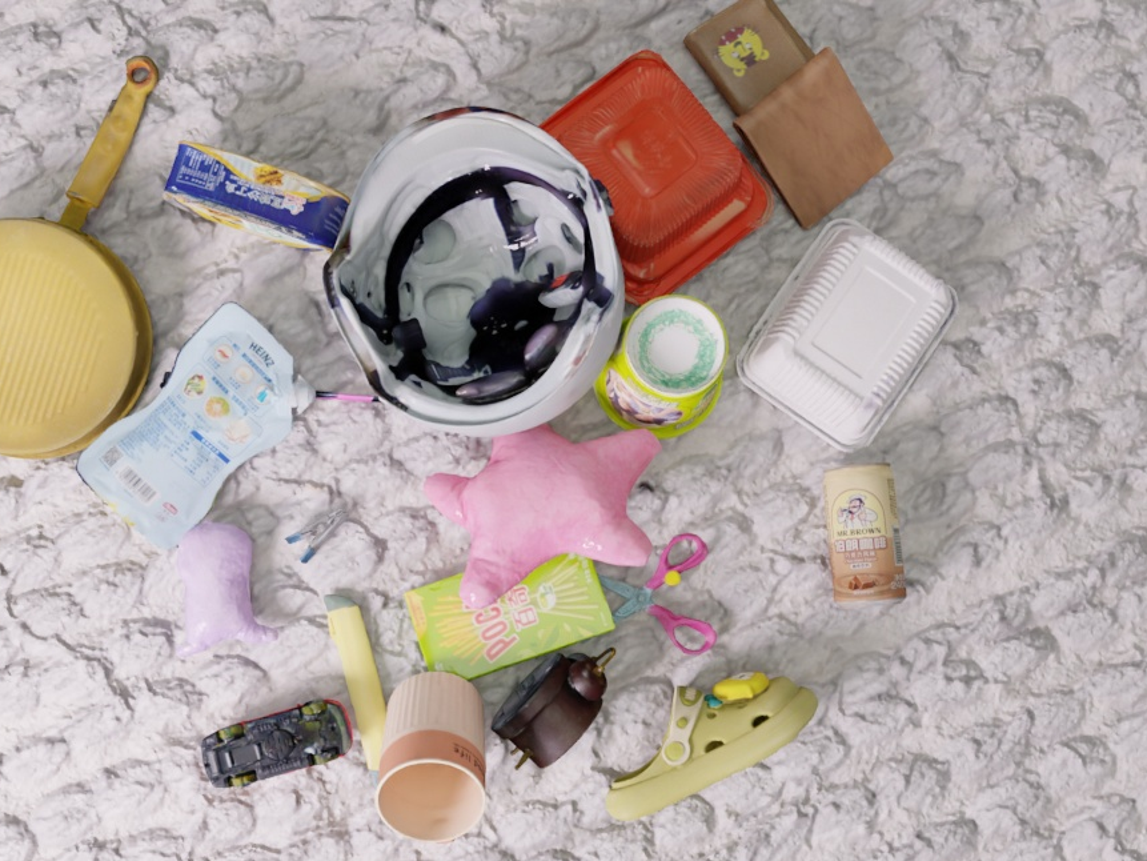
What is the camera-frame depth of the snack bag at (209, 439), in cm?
99.7
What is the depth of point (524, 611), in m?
0.990
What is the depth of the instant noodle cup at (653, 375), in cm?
98.0
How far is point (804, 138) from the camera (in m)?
1.022
